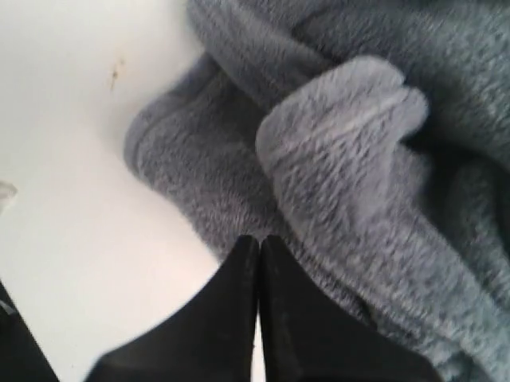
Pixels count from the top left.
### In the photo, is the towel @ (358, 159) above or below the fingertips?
Above.

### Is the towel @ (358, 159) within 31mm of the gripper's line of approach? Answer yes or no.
no

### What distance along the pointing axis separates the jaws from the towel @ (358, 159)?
Approx. 18mm.

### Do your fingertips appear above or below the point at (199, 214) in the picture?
Below.

